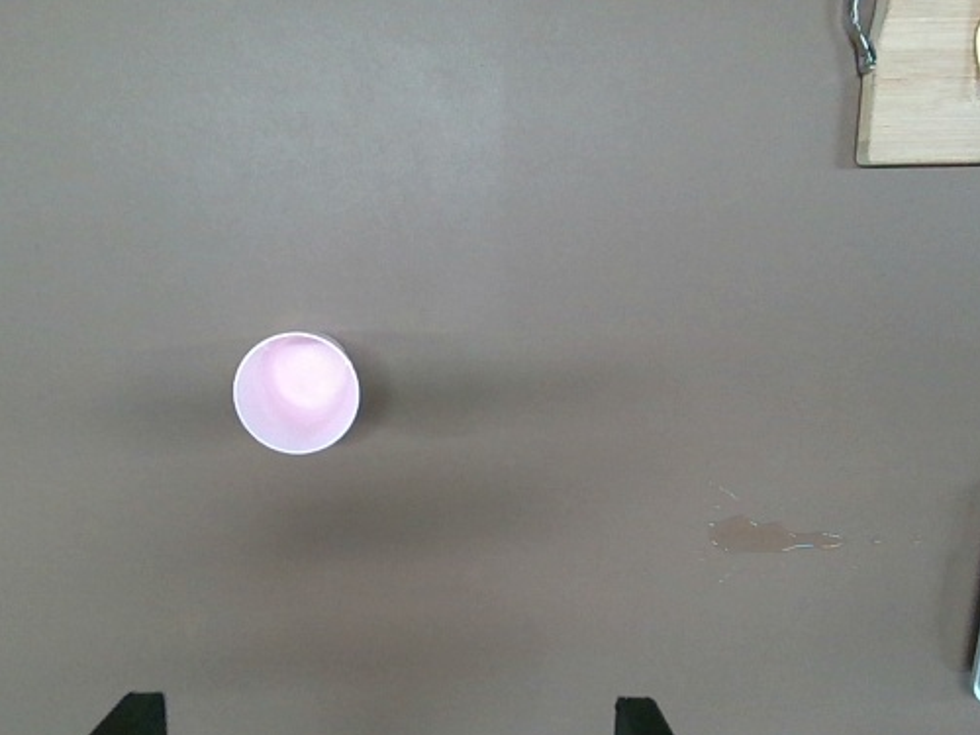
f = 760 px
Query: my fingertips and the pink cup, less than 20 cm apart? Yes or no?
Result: no
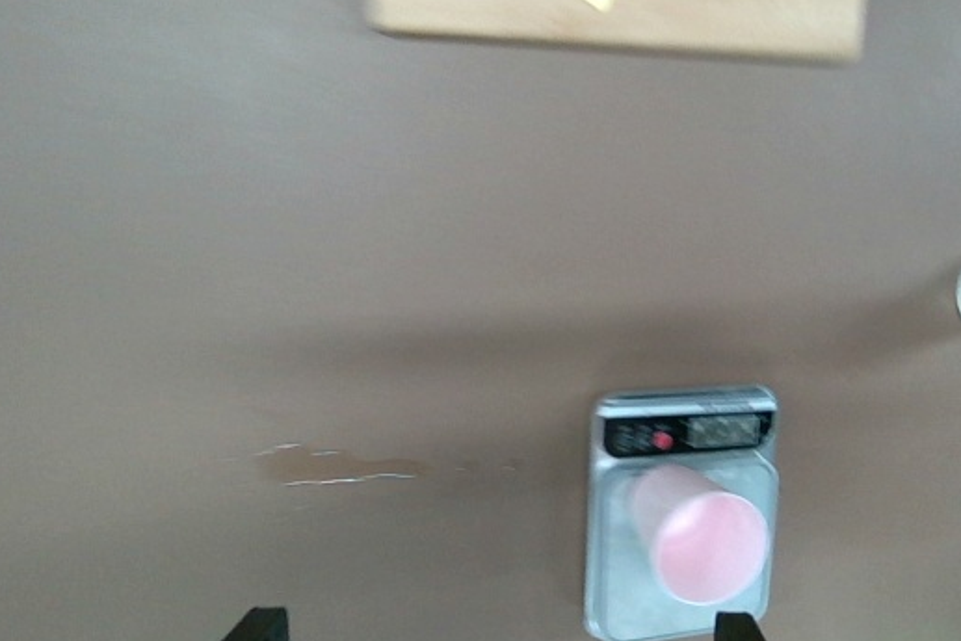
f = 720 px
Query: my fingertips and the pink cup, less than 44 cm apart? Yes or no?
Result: yes
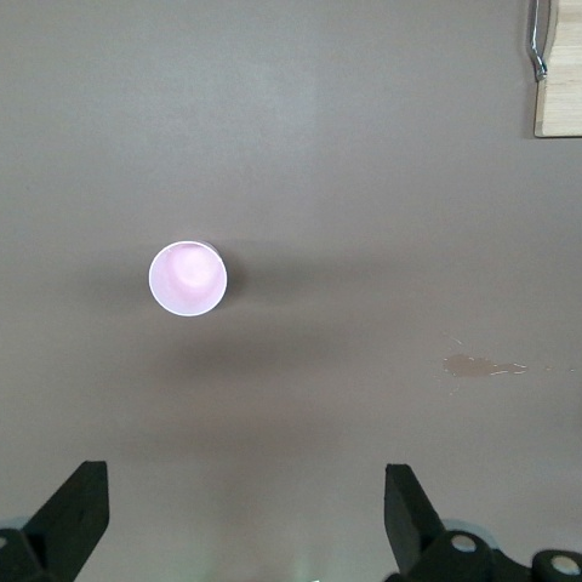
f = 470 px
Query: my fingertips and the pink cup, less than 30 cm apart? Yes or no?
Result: no
